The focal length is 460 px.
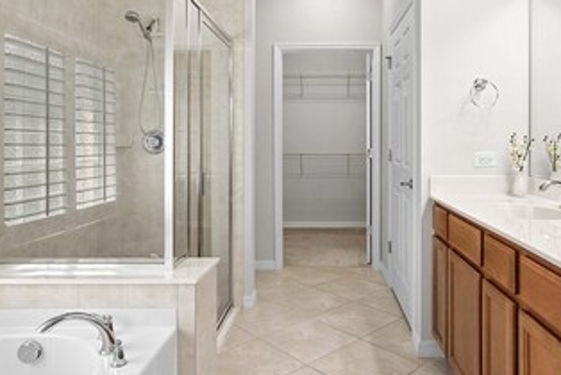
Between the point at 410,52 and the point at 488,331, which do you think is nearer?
the point at 488,331

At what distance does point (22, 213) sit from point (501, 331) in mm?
2083

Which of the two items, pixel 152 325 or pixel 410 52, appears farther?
pixel 410 52

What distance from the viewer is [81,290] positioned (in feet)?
6.39

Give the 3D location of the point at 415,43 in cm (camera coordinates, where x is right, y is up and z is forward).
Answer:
(79, 84, 254)

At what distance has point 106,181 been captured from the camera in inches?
89.5

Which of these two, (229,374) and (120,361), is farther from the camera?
(229,374)

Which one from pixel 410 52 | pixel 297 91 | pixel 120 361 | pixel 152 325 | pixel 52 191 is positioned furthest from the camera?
pixel 297 91

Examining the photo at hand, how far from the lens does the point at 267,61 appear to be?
4.13 metres

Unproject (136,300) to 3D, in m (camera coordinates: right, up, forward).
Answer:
(-0.56, -0.44, 1.93)

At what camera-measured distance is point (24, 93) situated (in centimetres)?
222

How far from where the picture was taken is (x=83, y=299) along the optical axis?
1.95 meters

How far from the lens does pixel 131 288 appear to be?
1927 mm

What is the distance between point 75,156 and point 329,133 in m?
4.11

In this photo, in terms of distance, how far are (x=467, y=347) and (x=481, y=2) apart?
1.76 metres

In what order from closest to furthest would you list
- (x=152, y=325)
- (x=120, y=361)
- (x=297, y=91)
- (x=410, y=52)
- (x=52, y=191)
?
1. (x=120, y=361)
2. (x=152, y=325)
3. (x=52, y=191)
4. (x=410, y=52)
5. (x=297, y=91)

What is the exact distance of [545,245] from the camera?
1.30 m

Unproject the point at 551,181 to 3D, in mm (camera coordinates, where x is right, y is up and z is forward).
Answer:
(1349, 37, 2170)

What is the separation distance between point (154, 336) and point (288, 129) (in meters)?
4.47

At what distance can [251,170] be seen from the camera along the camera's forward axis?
3.31 m

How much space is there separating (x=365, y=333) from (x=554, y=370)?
1685 millimetres

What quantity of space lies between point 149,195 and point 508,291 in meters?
1.54

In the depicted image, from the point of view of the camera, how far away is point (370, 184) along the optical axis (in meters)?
4.07
